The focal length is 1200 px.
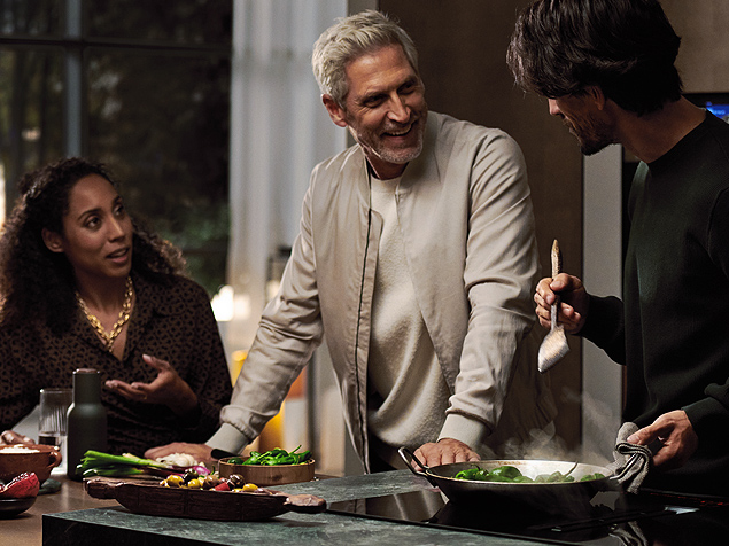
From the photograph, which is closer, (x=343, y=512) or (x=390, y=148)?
(x=343, y=512)

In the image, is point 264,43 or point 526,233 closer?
point 526,233

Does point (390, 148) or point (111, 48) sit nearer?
point (390, 148)

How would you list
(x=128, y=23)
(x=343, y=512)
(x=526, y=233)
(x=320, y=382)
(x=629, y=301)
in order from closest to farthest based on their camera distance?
1. (x=343, y=512)
2. (x=629, y=301)
3. (x=526, y=233)
4. (x=320, y=382)
5. (x=128, y=23)

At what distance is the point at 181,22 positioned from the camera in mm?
7256

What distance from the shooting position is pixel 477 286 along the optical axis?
2.24 metres

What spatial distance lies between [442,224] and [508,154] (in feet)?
0.62

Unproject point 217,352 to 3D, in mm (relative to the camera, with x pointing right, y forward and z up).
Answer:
(-338, 2754, -184)

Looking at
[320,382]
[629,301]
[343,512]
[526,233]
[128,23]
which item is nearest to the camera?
[343,512]

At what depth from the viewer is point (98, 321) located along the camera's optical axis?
268 centimetres

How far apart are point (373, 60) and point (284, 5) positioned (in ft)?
9.74

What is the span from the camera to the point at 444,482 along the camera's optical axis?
1.48m

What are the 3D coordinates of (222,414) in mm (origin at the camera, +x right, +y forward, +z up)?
(-291, 2446, -290)

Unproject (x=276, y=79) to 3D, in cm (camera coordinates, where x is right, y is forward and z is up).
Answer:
(-38, 516, 83)

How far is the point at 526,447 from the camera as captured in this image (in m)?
2.37

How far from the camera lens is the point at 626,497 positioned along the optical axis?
1565mm

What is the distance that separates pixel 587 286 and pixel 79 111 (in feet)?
8.85

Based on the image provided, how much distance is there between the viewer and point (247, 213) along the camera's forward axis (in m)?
5.10

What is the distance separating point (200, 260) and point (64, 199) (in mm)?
3642

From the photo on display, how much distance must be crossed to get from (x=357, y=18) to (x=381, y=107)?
0.20 metres

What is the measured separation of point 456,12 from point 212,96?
374cm

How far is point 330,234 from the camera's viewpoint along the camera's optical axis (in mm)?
2474

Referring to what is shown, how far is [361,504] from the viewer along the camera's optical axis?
154 cm
